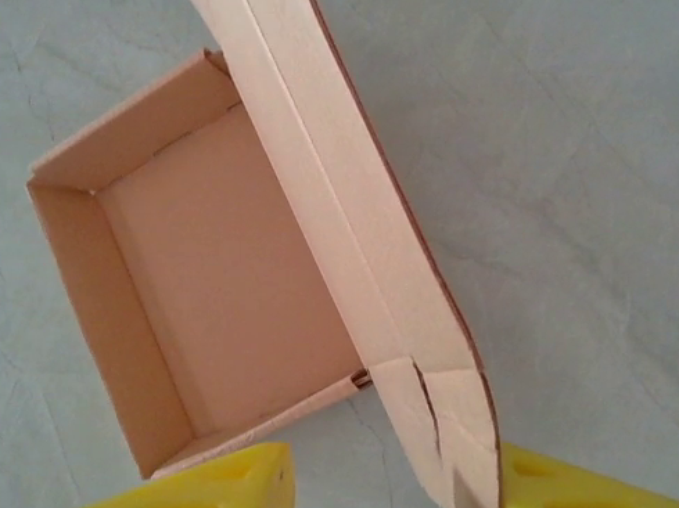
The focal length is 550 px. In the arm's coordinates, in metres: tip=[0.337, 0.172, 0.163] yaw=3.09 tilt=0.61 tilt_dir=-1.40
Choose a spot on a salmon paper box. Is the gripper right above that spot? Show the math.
Salmon paper box: pixel (250, 276)
Spot straight below the gripper: (431, 391)
Error right in the picture ≈ -0.086 m
Error up in the picture ≈ 0.054 m
Picture right, in the arm's axes = (cos(yaw), sin(yaw)) = (cos(3.09), sin(3.09)) = (-0.999, 0.052)
Picture up, in the arm's axes = (-sin(yaw), cos(yaw)) = (-0.052, -0.999)
Move = error right × picture right + error up × picture up = -0.086 × (-0.999, 0.052) + 0.054 × (-0.052, -0.999) = (0.083, -0.058) m
New position = tip + move = (0.337, 0.172) + (0.083, -0.058) = (0.420, 0.114) m
Distance to move = √(0.083² + (-0.058)²) = 0.101 m
Lined up (within 0.02 m)? 0.101 ≥ 0.02, so no
